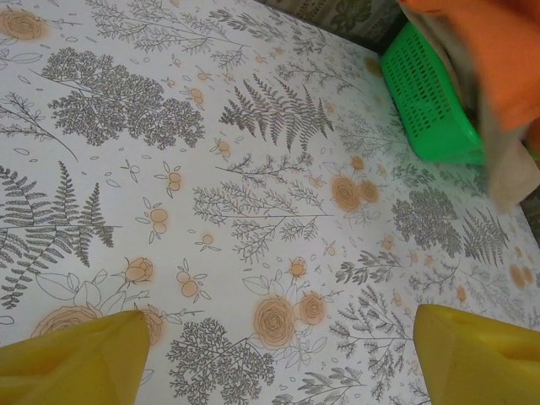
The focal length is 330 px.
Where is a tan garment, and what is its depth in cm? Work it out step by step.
Location: (512, 170)
Opposite edges: (443, 19), (525, 196)
Size in pixels = sqrt((525 - 443)^2 + (196 - 19)^2) = 195 px
Physical size ≈ 24.2 cm
Depth = focal length * physical size / size in pixels = 330 * 24.2 / 195 = 41.0 cm
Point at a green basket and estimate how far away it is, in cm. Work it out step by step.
Location: (441, 134)
Opposite edges: (401, 115), (453, 89)
Size in pixels = sqrt((453 - 401)^2 + (115 - 89)^2) = 58 px
Physical size ≈ 8.5 cm
Depth = focal length * physical size / size in pixels = 330 * 8.5 / 58 = 48.4 cm
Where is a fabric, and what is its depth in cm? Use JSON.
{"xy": [234, 190], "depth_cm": 30.1}
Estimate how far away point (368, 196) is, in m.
0.40
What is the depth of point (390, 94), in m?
0.52
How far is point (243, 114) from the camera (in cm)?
34.1
